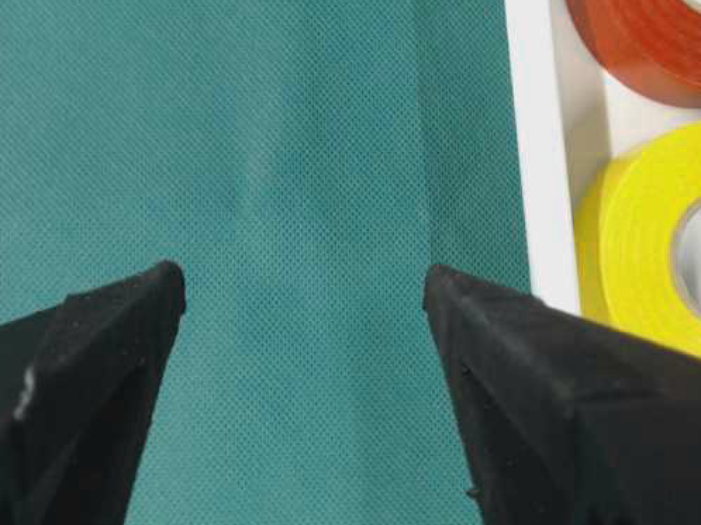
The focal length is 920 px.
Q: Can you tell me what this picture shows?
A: Two dark gripper fingers reach over a teal textured cloth, with a white box holding a red roll and a yellow roll of tape on the right.
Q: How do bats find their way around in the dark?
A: By echolocation
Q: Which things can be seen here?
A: Teal cloth, white box, red and yellow tape rolls, gripper fingers
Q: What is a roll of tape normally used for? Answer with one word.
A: Sticking
Q: is the camera less than 10 cm away from pixel (34, 223)
Answer in JSON.
A: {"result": false}
